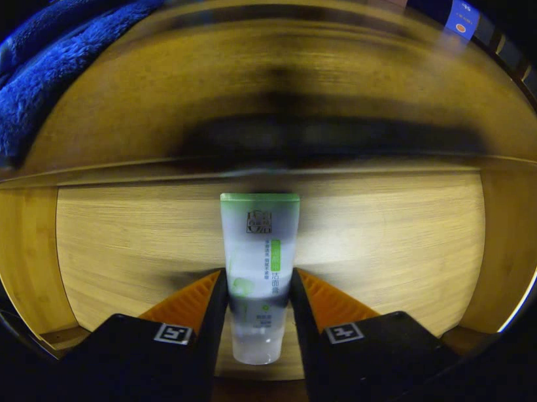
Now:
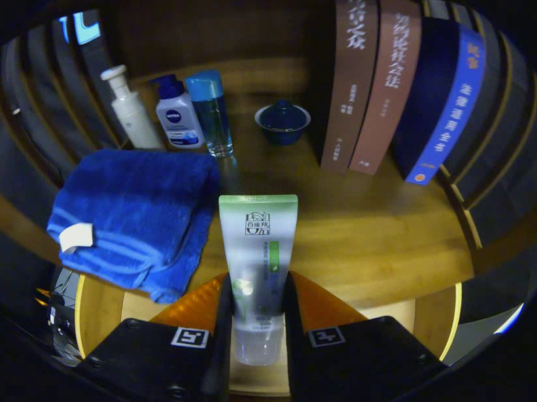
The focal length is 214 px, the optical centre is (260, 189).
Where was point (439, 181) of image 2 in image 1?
[478, 46]
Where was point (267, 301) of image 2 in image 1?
moved
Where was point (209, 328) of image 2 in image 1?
on the gripper
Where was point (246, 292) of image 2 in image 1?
moved
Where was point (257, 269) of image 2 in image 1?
moved
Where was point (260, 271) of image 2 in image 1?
moved
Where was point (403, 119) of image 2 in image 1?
out of view
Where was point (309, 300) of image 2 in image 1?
on the gripper
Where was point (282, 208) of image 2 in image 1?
moved
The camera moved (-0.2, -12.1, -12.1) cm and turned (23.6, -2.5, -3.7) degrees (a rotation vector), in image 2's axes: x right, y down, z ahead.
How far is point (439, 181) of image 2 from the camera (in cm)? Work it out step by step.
In image 1: (478, 46)
Lens distortion: too large to triangulate
Depth by eye ≈ 23.3 cm
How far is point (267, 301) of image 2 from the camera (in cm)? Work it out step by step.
In image 1: it moved, so can't triangulate
Depth by eye ≈ 11.5 cm
